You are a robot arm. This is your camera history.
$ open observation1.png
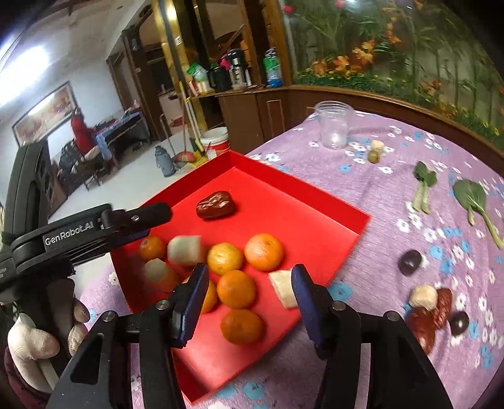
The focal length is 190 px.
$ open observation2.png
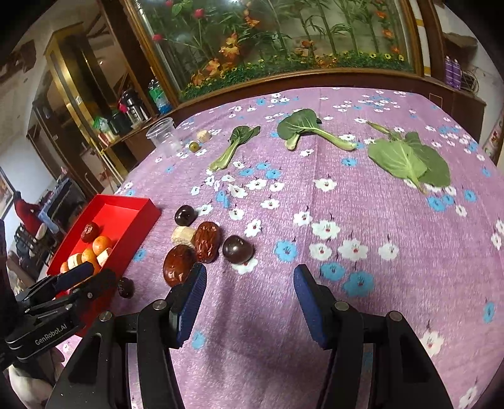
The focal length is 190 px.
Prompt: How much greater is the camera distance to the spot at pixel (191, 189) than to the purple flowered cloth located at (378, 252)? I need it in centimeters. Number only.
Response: 15.8

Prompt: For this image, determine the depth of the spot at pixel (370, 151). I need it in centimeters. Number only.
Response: 22.8

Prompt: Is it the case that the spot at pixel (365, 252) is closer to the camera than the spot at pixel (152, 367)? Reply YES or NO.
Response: NO.

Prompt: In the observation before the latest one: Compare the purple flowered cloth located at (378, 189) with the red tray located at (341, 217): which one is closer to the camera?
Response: red tray

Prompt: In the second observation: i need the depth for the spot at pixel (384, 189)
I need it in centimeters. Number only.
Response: 18.4

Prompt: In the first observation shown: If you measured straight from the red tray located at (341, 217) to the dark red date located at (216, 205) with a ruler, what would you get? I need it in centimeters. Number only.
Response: 14.8

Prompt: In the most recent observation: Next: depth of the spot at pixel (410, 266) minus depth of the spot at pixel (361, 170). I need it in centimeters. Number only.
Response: -9.3

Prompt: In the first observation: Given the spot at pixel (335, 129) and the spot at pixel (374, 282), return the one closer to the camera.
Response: spot at pixel (374, 282)

